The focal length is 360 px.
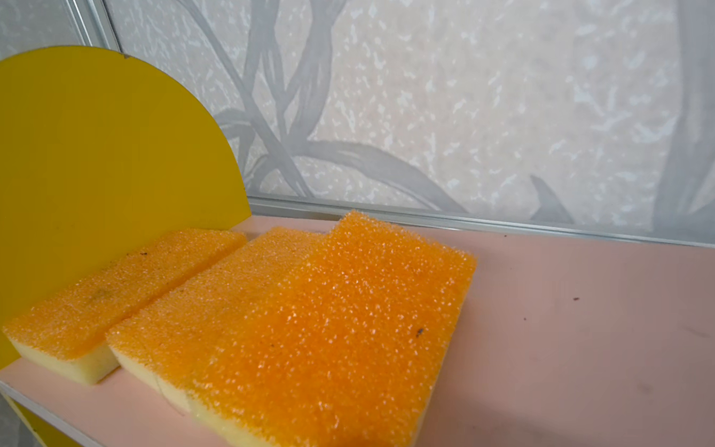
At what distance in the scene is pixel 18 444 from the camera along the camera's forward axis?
441mm

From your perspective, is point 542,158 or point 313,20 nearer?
point 542,158

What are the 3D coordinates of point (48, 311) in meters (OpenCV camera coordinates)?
(-0.165, 0.044, 0.190)

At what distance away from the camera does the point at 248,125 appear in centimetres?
42.4

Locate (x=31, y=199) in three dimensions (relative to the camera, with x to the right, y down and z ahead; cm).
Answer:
(-17.6, -1.1, 19.7)

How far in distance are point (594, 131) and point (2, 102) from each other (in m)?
0.344

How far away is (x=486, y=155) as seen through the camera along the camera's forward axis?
0.293m

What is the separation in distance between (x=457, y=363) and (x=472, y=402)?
18mm

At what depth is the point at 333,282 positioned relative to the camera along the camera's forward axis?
15.3 centimetres

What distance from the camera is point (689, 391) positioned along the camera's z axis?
0.116 metres

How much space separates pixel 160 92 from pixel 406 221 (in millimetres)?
211

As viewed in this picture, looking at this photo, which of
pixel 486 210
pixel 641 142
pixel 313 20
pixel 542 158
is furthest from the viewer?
pixel 313 20

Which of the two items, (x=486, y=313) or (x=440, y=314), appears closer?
(x=440, y=314)

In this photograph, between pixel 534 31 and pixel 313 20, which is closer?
pixel 534 31

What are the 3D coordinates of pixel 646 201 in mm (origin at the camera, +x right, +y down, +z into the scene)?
(197, -13, 247)

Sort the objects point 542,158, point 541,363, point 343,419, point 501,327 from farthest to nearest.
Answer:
point 542,158 → point 501,327 → point 541,363 → point 343,419

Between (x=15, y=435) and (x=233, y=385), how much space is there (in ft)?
1.819

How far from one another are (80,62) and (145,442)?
20.2 cm

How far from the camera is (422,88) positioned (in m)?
0.303

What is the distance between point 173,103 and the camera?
0.883ft

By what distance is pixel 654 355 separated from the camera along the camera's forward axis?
13.1 cm

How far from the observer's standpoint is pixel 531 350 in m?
0.142
